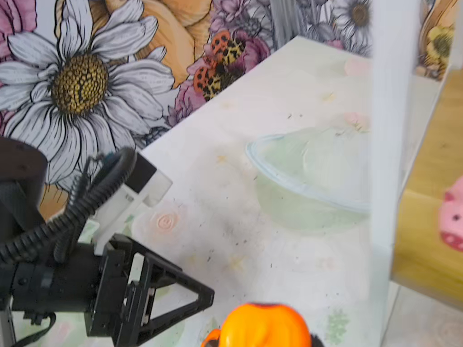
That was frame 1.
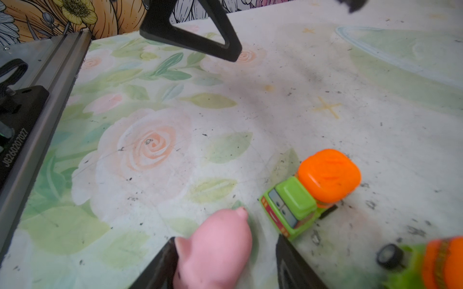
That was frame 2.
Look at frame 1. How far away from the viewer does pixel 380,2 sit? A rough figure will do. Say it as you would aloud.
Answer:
seven centimetres
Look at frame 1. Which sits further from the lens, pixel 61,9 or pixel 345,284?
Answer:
pixel 61,9
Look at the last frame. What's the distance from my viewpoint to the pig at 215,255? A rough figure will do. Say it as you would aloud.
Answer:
eight centimetres
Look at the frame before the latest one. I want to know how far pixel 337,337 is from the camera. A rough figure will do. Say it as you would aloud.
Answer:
thirty centimetres
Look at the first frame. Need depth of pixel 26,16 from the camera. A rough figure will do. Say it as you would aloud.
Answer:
forty-eight centimetres
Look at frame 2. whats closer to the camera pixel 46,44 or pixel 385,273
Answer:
pixel 385,273
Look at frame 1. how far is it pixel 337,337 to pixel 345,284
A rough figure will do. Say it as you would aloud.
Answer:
five centimetres
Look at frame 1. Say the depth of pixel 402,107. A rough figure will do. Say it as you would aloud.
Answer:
nine centimetres
